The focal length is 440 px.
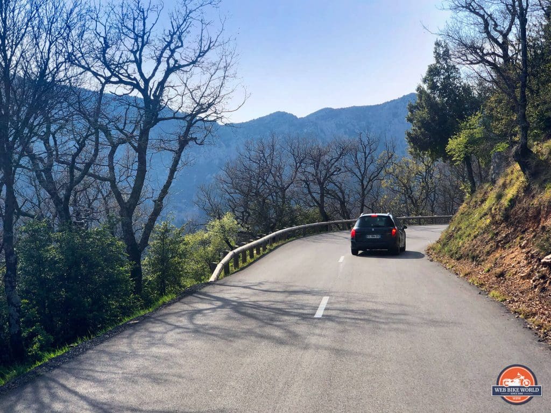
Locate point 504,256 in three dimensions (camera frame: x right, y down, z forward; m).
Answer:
(5.88, 1.28, 11.23)

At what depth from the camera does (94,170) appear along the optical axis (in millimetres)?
23828

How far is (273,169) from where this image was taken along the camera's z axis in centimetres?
4544

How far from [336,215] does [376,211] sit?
8653 millimetres

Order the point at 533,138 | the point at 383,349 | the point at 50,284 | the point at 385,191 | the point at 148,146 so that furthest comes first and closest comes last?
the point at 385,191 → the point at 148,146 → the point at 533,138 → the point at 50,284 → the point at 383,349

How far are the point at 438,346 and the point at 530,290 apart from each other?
155 inches

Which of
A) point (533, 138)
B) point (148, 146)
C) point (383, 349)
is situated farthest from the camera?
point (148, 146)

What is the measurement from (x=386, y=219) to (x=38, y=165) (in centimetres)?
1263

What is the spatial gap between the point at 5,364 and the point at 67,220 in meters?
4.17

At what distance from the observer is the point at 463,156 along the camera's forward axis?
2272 cm

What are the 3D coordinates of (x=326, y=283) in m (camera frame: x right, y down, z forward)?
(1.29, 1.94, 11.00)

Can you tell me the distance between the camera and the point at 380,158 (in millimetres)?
52500

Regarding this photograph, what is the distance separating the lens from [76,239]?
36.3 ft

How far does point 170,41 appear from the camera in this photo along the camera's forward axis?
2025 centimetres

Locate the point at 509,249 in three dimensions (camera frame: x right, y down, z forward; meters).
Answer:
(6.09, 1.13, 11.37)

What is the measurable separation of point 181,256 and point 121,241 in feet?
14.0

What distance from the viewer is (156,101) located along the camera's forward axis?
19688mm

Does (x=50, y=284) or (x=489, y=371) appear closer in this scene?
(x=489, y=371)

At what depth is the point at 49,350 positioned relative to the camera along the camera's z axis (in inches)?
365

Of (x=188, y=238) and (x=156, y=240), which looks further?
(x=188, y=238)

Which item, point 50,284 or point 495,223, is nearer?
point 50,284

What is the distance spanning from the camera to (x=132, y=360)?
5.67 m

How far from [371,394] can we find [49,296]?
338 inches
